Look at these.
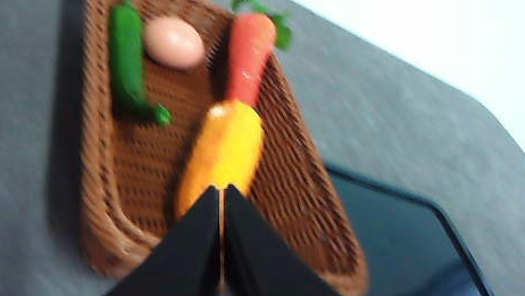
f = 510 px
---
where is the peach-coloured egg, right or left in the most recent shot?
Left
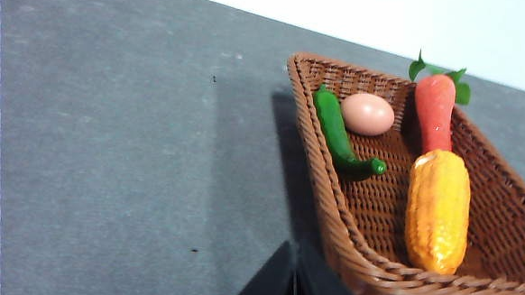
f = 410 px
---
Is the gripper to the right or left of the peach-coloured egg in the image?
Left
